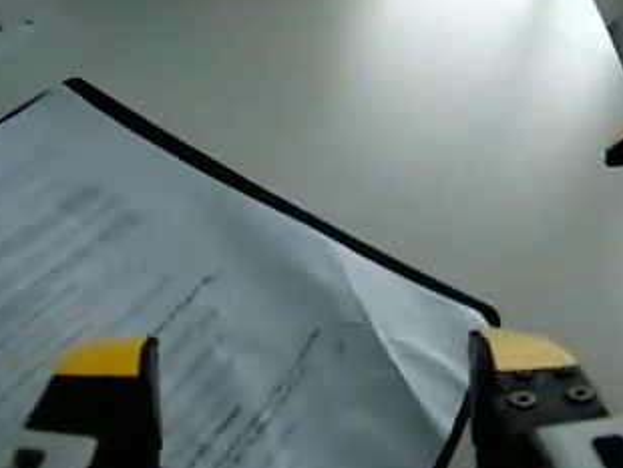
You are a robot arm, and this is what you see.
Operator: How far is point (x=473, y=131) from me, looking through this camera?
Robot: Roughly 29.4 cm
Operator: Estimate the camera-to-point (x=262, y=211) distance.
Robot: Roughly 20.7 cm
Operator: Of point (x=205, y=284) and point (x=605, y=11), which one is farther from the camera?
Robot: Point (x=605, y=11)
